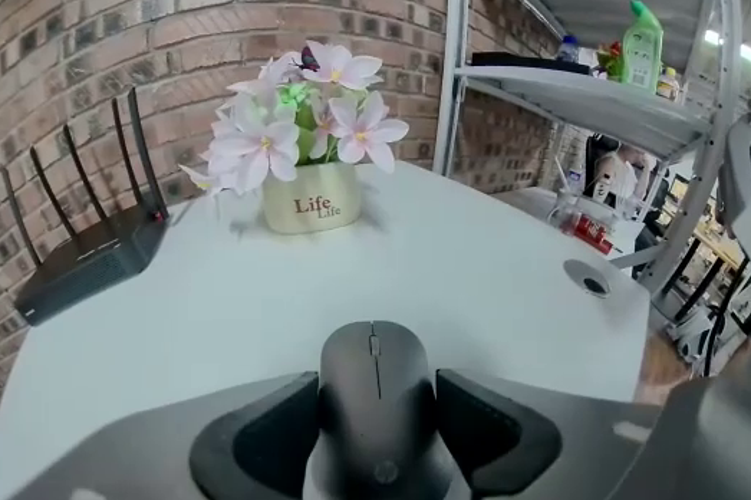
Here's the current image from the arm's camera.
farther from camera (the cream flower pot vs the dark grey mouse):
the cream flower pot
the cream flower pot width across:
7 cm
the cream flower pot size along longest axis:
11 cm
